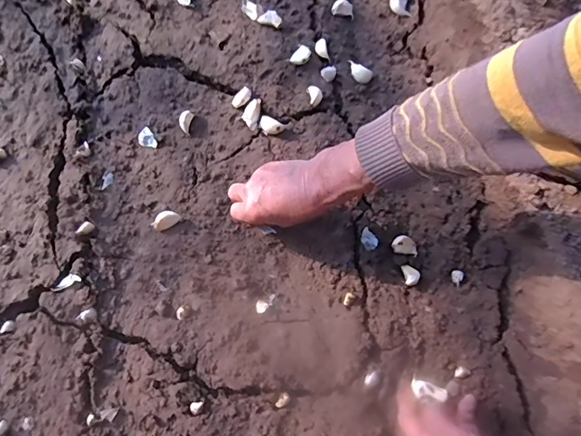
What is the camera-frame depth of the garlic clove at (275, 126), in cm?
54.4
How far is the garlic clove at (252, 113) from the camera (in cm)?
54.5
